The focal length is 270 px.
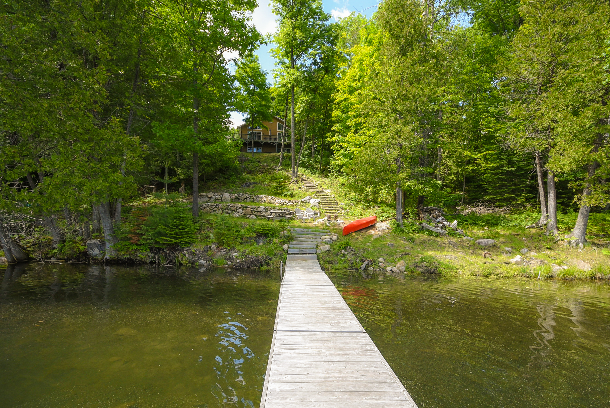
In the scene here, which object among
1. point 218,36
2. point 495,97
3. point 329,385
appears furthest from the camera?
point 495,97

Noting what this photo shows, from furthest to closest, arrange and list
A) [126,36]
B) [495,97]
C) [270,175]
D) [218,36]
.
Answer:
1. [270,175]
2. [495,97]
3. [218,36]
4. [126,36]

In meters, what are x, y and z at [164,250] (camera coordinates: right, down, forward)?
(-6.89, 2.30, 13.01)

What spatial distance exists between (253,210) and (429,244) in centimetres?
1120

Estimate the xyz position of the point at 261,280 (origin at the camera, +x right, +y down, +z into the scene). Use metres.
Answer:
(-1.77, 3.11, 10.74)

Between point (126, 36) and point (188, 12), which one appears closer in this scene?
point (126, 36)

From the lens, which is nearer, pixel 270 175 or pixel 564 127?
pixel 564 127

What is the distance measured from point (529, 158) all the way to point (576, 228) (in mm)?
8522

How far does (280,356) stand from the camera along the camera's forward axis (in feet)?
14.0

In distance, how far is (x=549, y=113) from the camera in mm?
12461

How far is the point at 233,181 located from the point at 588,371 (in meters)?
24.3

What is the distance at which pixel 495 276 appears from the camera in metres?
11.7

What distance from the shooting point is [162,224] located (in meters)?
12.9

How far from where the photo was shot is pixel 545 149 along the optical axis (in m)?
14.7

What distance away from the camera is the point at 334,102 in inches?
1037

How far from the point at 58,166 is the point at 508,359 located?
1418 cm

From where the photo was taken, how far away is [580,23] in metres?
11.9

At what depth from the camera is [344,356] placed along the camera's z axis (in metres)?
4.33

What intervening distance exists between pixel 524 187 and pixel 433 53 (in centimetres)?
1247

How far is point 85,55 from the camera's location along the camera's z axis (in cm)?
1062

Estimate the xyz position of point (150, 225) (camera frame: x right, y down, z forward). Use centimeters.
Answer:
(-744, 105, 1276)

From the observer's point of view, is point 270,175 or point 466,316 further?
point 270,175

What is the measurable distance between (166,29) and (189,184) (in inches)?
506
